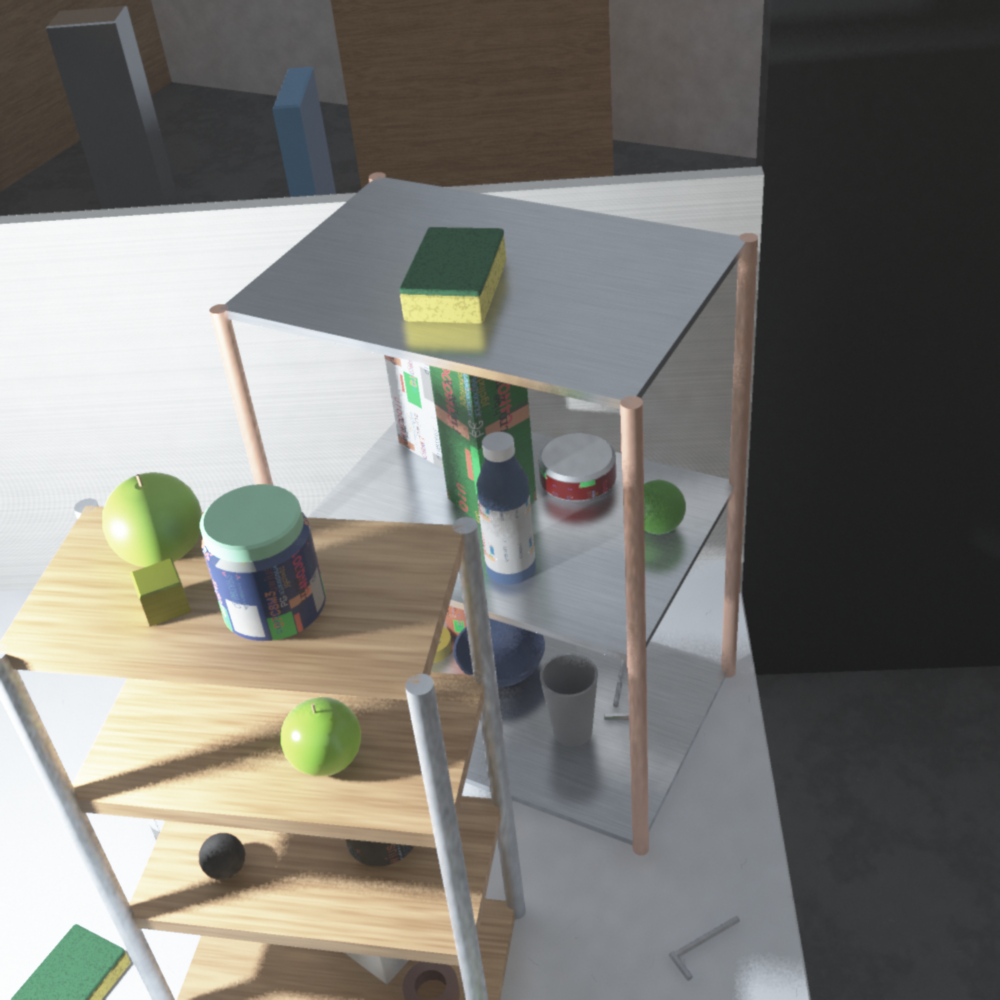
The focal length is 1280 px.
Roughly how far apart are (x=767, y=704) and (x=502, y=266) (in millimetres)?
1433

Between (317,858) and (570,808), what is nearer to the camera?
(317,858)

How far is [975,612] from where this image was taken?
2327 mm

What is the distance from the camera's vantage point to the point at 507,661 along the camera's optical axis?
1625 mm

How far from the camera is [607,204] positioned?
1415 mm

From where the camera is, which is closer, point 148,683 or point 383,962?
point 148,683

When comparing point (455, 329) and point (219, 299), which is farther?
point (219, 299)

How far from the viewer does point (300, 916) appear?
1.162 meters

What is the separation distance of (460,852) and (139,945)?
0.381 m

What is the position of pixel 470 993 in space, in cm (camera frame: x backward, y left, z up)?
(-114.0, 2.6, -43.8)

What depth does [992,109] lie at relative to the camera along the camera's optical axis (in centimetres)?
171.9

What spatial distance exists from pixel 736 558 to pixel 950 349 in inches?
28.33

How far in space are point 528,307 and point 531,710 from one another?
23.58 inches

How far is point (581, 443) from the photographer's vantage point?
1418mm

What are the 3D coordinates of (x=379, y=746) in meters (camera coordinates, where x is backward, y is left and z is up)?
(-1.078, 0.101, -0.207)

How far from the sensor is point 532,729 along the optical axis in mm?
1542

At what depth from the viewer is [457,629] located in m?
1.653

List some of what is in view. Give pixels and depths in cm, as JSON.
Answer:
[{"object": "cube", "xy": [160, 592], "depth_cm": 94.1}, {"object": "ball", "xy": [221, 856], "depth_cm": 117.3}]
